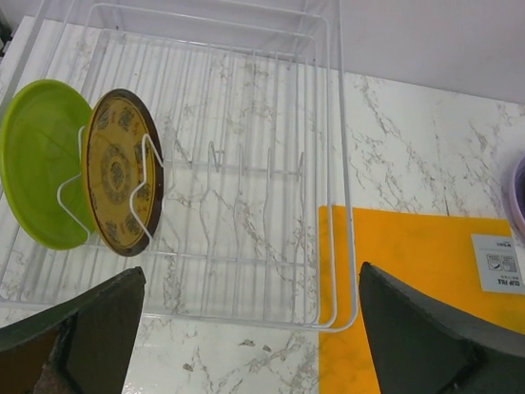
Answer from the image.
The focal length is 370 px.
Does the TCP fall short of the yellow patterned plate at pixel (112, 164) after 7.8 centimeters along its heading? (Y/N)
Y
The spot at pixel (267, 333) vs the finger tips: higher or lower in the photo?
In the photo, the spot at pixel (267, 333) appears lower than the finger tips.
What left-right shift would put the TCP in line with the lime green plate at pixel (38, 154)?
Just about 18.2 centimeters left.
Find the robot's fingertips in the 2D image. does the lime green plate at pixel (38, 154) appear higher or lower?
The lime green plate at pixel (38, 154) is higher in the 2D image.
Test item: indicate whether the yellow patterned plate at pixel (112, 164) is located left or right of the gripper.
Left, no doubt.
